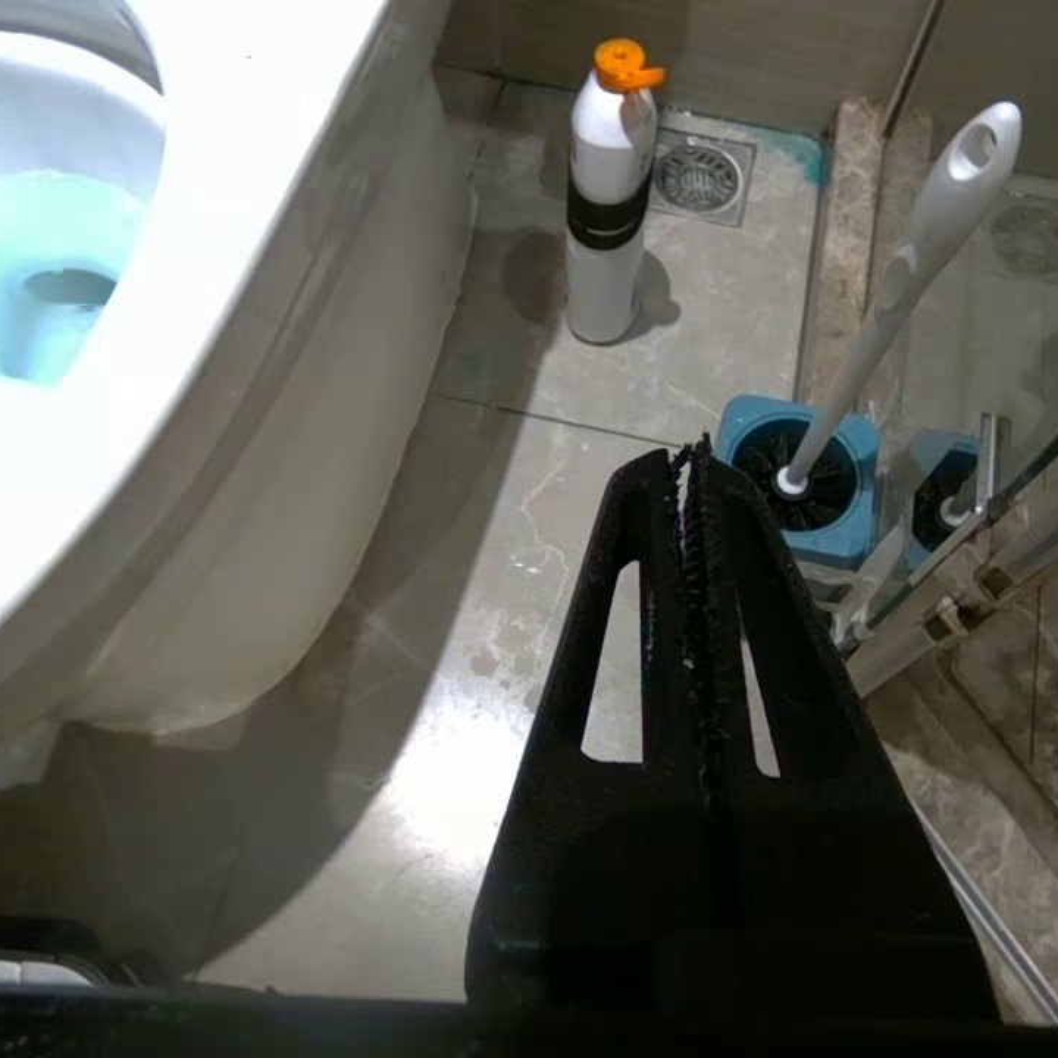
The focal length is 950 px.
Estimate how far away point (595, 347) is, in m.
0.810
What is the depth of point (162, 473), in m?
0.345
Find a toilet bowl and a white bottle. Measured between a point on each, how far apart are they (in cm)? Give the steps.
Toilet bowl: at (55, 232), depth ≈ 54.0 cm
White bottle: at (616, 112), depth ≈ 60.1 cm
Gap across the image ≈ 33.7 cm
Depth gap = 60.1 - 54.0 = 6.1 cm
Distance = sqrt(gap across the image^2 + depth gap^2) = sqrt(33.7^2 + 6.1^2) = 34.2 cm
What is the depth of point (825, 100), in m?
0.864
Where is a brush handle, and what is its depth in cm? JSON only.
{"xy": [963, 188], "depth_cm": 35.2}
